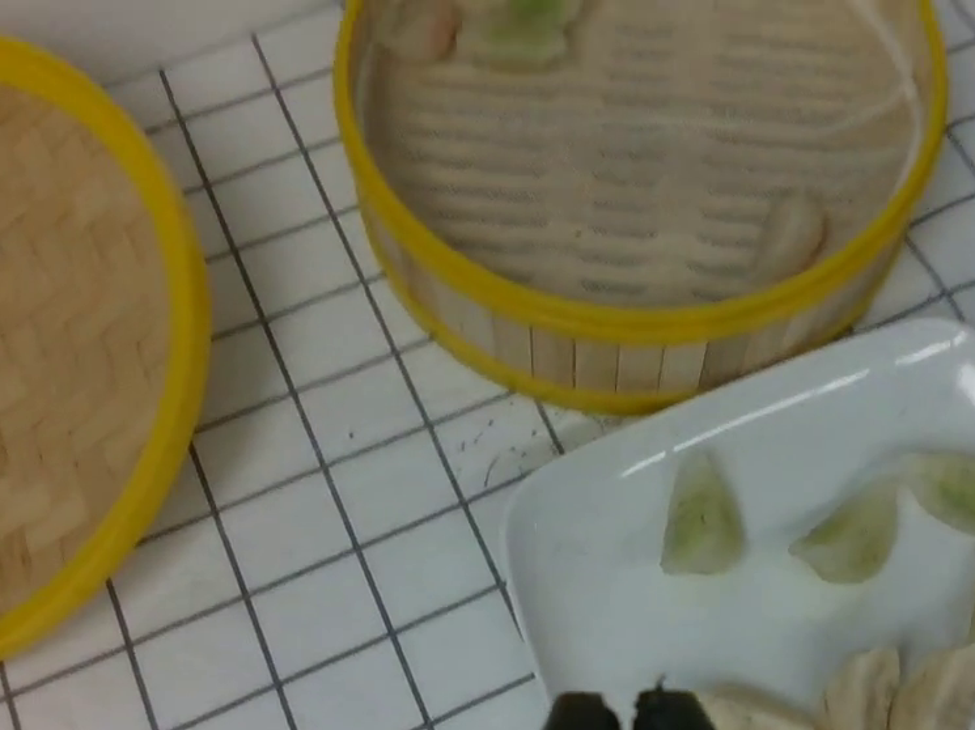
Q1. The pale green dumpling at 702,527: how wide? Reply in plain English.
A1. Maybe 28 mm.

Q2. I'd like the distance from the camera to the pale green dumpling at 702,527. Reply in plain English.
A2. Roughly 463 mm from the viewpoint.

